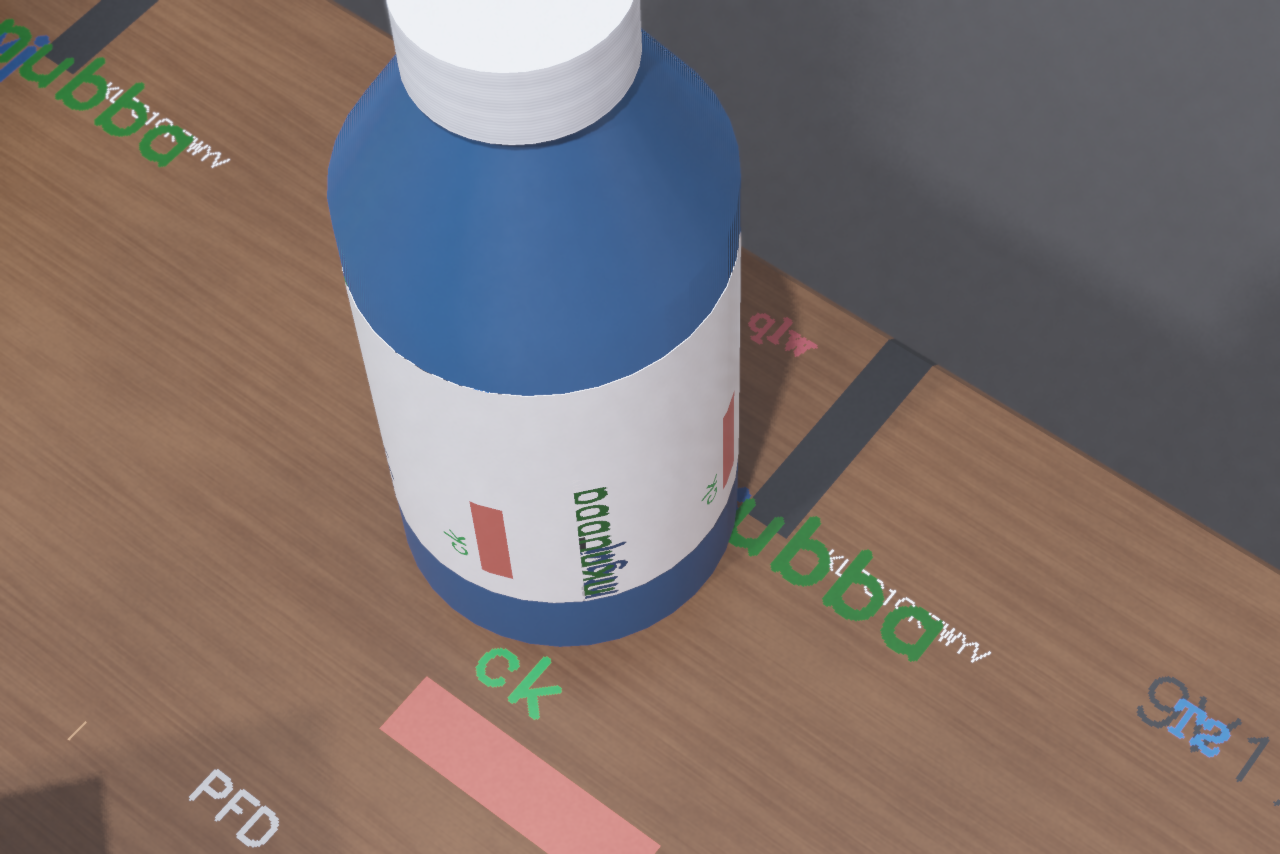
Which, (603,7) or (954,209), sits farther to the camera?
(954,209)

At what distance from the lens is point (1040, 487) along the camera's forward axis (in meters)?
0.37

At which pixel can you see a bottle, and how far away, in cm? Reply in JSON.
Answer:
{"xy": [547, 310], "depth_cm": 28.8}

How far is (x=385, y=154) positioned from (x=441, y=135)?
1.2cm

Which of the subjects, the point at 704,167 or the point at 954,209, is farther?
the point at 954,209

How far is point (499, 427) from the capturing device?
307 mm

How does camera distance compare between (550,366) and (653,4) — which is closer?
(550,366)

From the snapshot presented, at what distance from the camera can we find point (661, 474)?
0.33m

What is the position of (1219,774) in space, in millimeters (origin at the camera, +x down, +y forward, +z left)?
(52, 347, -87)

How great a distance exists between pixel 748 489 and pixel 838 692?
0.04 meters

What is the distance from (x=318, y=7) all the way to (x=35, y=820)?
0.541 ft

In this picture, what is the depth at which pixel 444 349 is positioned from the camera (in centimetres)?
29.5

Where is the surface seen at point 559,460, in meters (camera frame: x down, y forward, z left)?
(0.005, 0.314, 0.011)

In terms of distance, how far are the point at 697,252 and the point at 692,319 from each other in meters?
0.01

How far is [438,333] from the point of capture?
292 millimetres

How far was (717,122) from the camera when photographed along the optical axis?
30.2 centimetres

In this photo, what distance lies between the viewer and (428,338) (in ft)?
0.97

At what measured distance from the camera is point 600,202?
283 millimetres
